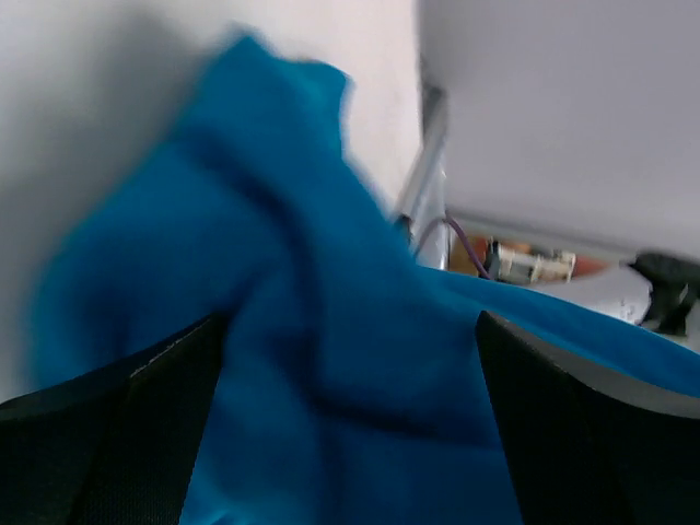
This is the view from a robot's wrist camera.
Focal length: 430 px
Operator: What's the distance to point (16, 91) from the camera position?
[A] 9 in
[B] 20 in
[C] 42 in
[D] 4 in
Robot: [D] 4 in
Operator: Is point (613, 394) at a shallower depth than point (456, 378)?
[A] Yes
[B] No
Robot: [A] Yes
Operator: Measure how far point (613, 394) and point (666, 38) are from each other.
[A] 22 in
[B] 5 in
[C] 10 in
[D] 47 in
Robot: [A] 22 in
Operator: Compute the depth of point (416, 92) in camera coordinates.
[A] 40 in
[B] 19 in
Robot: [B] 19 in
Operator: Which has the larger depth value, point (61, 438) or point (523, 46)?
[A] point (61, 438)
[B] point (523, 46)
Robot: [B] point (523, 46)
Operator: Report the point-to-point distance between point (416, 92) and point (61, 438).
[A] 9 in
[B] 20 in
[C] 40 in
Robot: [B] 20 in
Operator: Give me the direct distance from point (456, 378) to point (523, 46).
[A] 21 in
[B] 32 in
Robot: [A] 21 in
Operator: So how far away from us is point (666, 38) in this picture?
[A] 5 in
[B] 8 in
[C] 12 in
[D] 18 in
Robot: [D] 18 in
